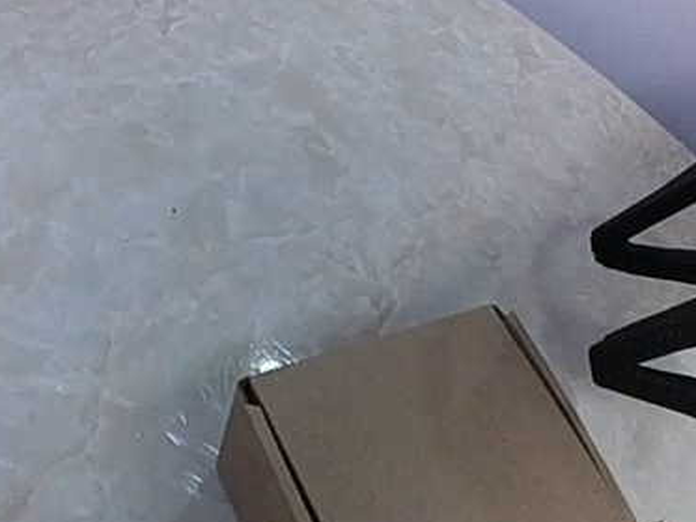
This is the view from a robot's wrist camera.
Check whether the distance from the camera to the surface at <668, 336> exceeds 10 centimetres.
yes

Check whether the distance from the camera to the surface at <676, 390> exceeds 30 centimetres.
no

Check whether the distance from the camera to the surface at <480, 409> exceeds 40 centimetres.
no

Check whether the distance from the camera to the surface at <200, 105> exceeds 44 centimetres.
no

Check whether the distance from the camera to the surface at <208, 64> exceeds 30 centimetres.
yes

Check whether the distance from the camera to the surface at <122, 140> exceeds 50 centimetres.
no

